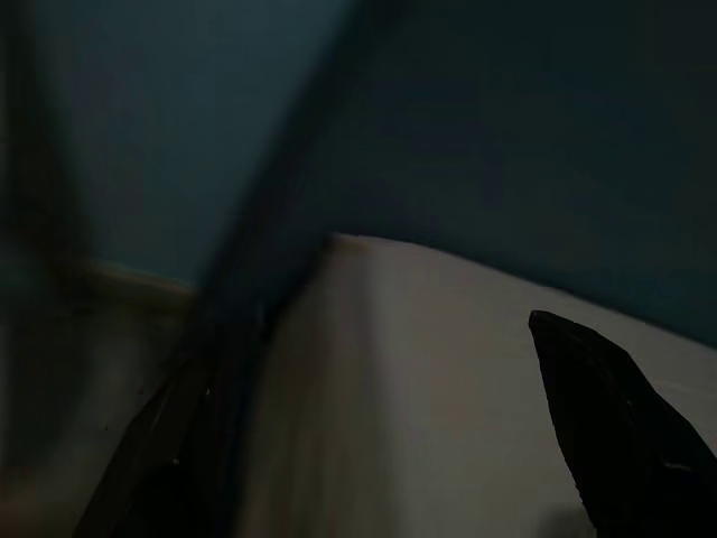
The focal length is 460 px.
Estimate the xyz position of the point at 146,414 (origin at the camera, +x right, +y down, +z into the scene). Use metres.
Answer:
(-0.036, 0.026, 0.077)

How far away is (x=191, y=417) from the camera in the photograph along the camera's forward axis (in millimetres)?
73

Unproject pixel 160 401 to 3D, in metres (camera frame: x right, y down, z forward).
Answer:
(-0.034, 0.024, 0.078)

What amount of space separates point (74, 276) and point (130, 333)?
144 mm

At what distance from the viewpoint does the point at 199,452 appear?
0.07 m

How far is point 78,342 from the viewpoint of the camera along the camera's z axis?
0.82 m

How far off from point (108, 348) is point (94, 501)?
0.89 metres

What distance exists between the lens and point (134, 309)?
2.738 ft

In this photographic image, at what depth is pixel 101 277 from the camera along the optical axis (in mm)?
777

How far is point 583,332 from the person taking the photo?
95 millimetres

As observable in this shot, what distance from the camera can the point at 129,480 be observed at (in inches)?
2.58

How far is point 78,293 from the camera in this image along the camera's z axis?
0.81m

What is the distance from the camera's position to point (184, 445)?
0.07 meters

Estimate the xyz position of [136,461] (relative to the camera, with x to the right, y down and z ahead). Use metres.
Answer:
(-0.033, 0.029, 0.067)
